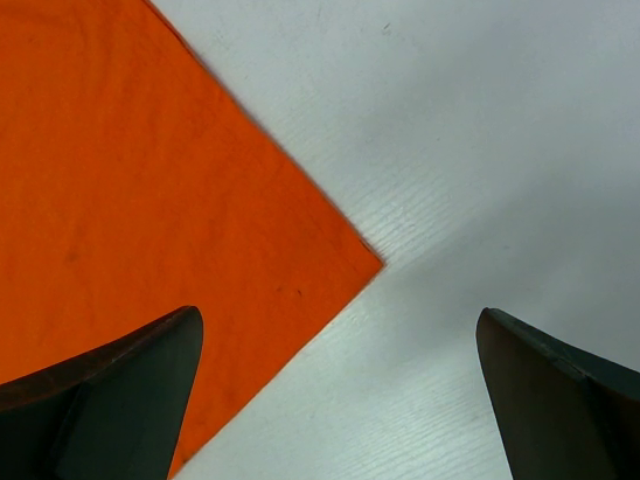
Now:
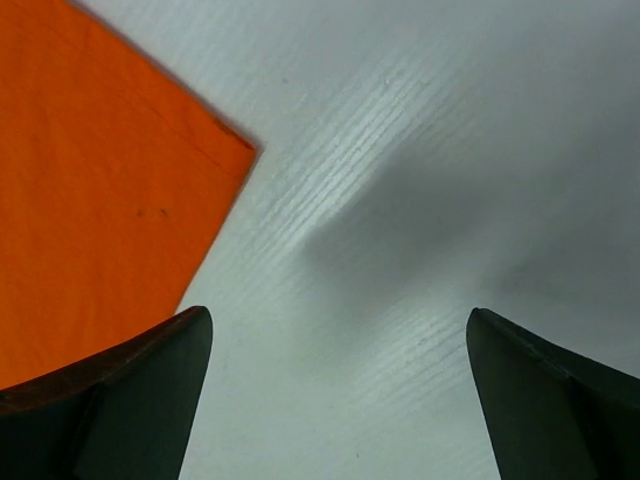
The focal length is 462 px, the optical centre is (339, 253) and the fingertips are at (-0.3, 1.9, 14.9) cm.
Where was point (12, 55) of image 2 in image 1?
[217, 165]
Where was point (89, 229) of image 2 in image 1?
[232, 293]
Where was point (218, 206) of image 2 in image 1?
[345, 296]
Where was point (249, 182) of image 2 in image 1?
[371, 284]
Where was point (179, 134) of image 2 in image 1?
[330, 243]
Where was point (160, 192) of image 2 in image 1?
[301, 278]
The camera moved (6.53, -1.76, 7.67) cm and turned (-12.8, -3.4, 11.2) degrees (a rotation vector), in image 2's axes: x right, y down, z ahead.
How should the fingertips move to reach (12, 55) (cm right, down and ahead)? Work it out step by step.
In image 1: (217, 165)
Lens distortion: small
Without the rotation = (217, 165) rotated by (12.8, 3.4, -11.2) degrees = (213, 79)
Disparity in x = 213 - 12 = 201 px
Pixels from centre = 213 - 339 = -126 px
Depth = (focal length × move right - pixels from centre × move ahead) / disparity = (462 × 6.53 - (-126) × 7.67) / 201 = (3016.86 - (-966.42)) / 201 = 3983.28 / 201 = 19.8 cm
Right of the camera ≈ -14.2 cm
Down from the camera ≈ -8.7 cm
From the fingertips = (right, down, depth) - fingertips = (-14.2, -8.7, 19.8) - (-0.3, 1.9, 14.9) = (-13.9, -10.6, 4.9) cm
Is that point where the fingertips would close? no
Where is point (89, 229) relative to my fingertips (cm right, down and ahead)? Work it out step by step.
In image 1: (232, 293)
Lens distortion: small
Without the rotation = (232, 293) rotated by (12.8, 3.4, -11.2) degrees = (260, 207)
Disparity in x = 260 - 89 = 171 px
Pixels from centre = 260 - 339 = -79 px
Depth = (focal length × move right - pixels from centre × move ahead) / disparity = (462 × 6.53 - (-79) × 7.67) / 171 = (3016.86 - (-605.93)) / 171 = 3622.79 / 171 = 21.2 cm
Right of the camera = (x - centre x) × depth / focal length = (89 - 339) × 21.2 / 462 = -11.5 cm
Down from the camera = (y - centre y) × depth / focal length = (229 - 253) × 21.2 / 462 = -1.1 cm
From the fingertips = (right, down, depth) - fingertips = (-11.5, -1.1, 21.2) - (-0.3, 1.9, 14.9) = (-11.2, -3.0, 6.3) cm
Is that point where the fingertips would close? no
